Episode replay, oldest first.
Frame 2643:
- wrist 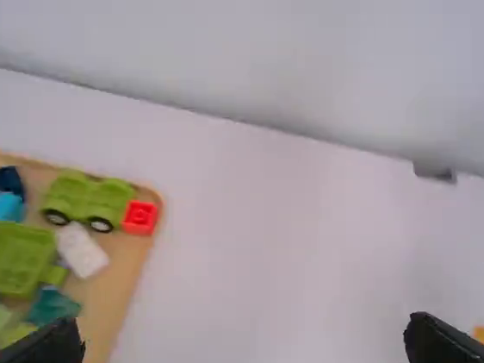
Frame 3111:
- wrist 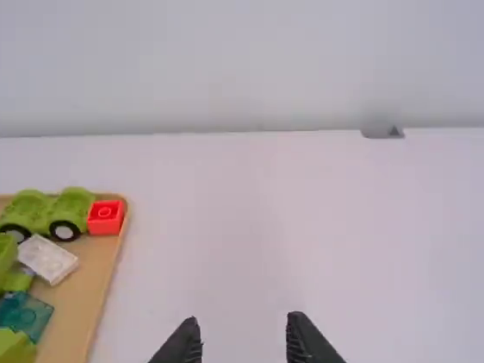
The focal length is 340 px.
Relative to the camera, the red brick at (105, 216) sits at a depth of 35 centimetres.
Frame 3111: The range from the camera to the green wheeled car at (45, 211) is 35 centimetres.
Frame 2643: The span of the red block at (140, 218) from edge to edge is 4 centimetres.
